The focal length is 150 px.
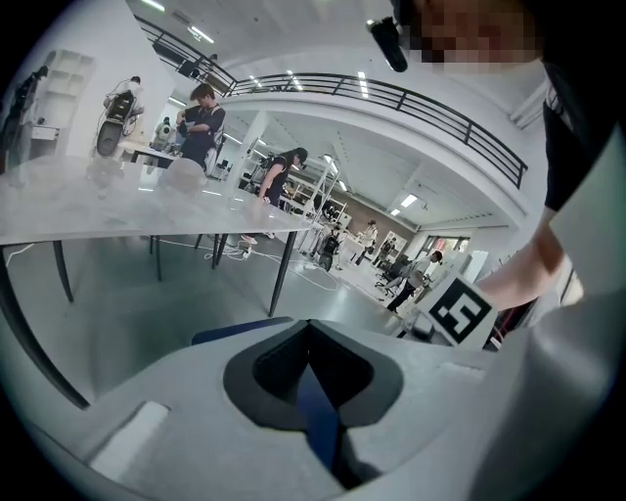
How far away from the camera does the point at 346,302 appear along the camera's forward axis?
6.136 feet

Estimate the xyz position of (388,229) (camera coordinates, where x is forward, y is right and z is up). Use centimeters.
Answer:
(483.9, 280.1, 65.8)

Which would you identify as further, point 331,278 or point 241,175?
point 241,175

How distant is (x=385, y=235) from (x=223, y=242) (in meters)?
5.11

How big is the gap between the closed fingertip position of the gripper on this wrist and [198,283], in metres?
1.22

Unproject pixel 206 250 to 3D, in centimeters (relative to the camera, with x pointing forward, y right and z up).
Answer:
(135.9, -107.0, -2.1)

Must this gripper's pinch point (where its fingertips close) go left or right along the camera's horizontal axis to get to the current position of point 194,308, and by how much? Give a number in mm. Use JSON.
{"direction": "left", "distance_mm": 743}

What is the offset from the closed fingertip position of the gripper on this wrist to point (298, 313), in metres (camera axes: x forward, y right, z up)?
(1.134, -0.104, -0.530)

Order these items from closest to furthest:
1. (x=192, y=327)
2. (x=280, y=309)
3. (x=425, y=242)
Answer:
(x=192, y=327) → (x=280, y=309) → (x=425, y=242)

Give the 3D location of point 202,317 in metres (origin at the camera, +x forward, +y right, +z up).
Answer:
(0.748, -0.660, -0.432)

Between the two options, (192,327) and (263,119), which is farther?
(263,119)

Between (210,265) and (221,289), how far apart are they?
312 mm

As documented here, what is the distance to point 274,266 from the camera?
5.821ft

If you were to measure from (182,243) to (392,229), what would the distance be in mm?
5562

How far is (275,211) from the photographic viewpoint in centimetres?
77.5

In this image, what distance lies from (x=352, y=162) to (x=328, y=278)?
143.52 inches

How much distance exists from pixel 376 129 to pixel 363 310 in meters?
2.74

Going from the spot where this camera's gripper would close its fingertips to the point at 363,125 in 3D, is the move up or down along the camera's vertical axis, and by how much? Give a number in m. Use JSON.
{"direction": "up", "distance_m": 2.011}

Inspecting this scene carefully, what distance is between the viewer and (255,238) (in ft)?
7.61

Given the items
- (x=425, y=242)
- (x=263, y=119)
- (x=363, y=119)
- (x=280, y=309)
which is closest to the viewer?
(x=280, y=309)

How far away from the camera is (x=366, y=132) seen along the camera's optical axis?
6.502ft

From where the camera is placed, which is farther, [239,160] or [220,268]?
[239,160]

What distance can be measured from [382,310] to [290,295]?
174.0 centimetres

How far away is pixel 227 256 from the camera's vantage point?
1449 mm

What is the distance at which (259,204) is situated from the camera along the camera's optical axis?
29.73 inches

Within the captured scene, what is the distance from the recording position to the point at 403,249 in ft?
15.54

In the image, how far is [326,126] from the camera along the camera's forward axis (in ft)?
7.92
